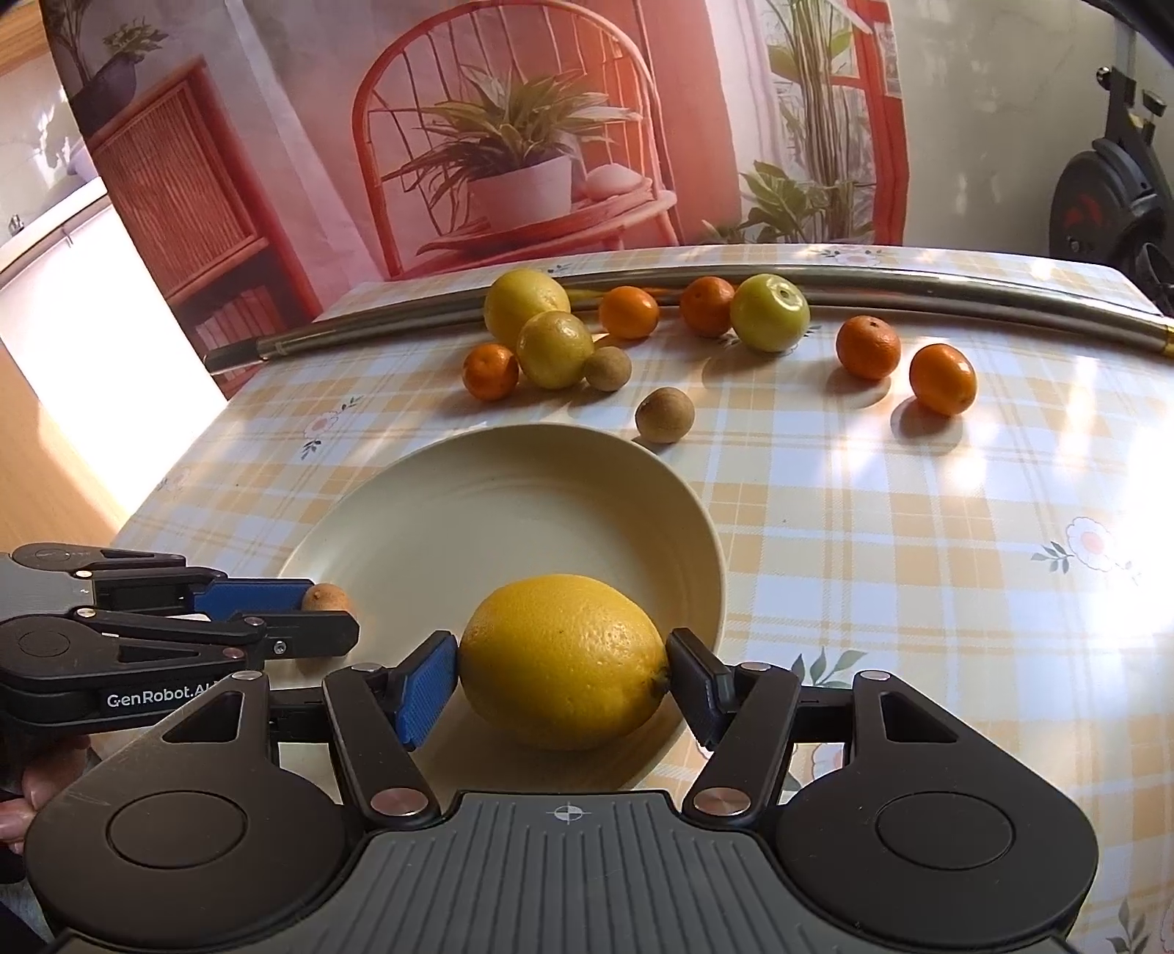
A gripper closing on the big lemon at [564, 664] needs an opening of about 4.9 centimetres.
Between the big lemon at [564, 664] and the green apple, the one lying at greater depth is the green apple.
